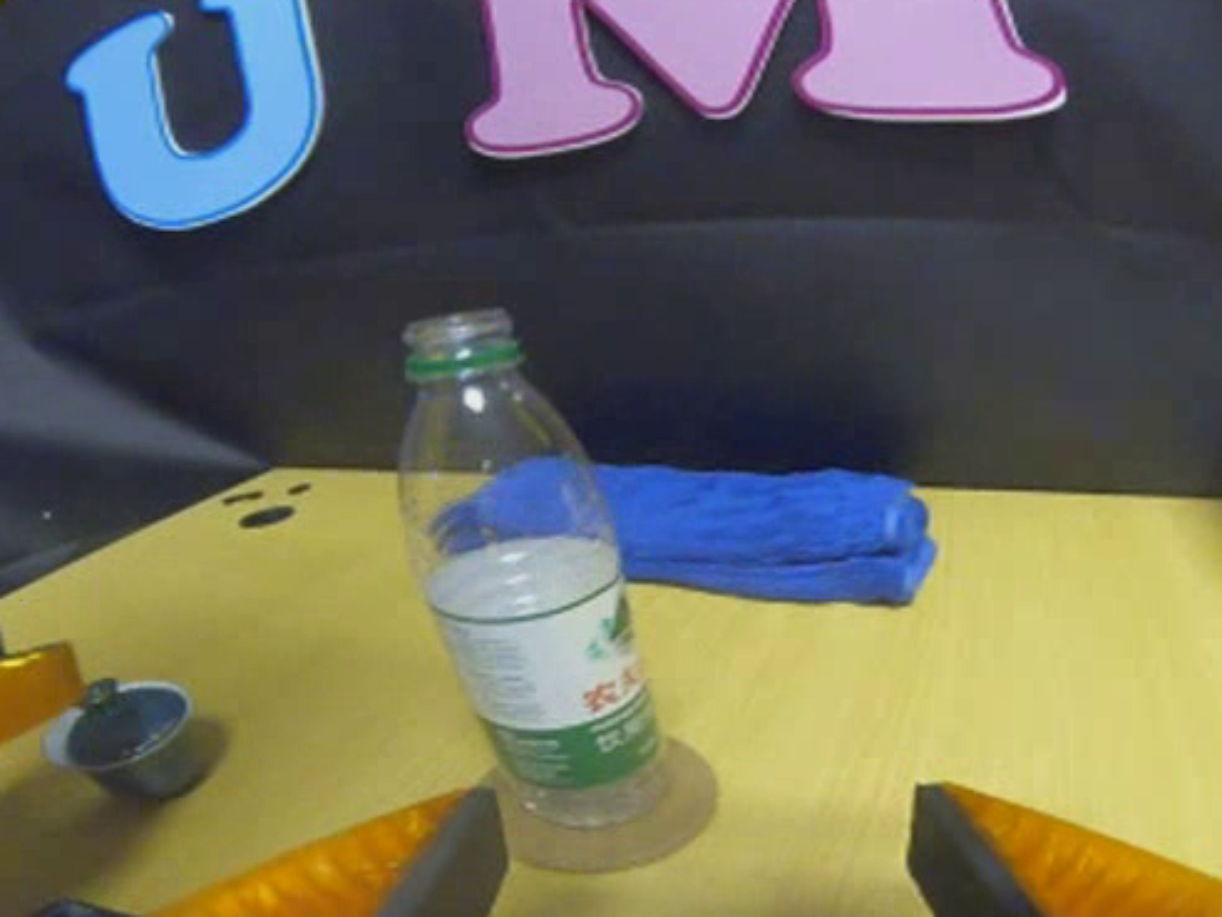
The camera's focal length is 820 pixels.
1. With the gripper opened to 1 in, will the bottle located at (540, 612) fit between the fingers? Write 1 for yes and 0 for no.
0
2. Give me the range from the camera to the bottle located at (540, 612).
251 mm
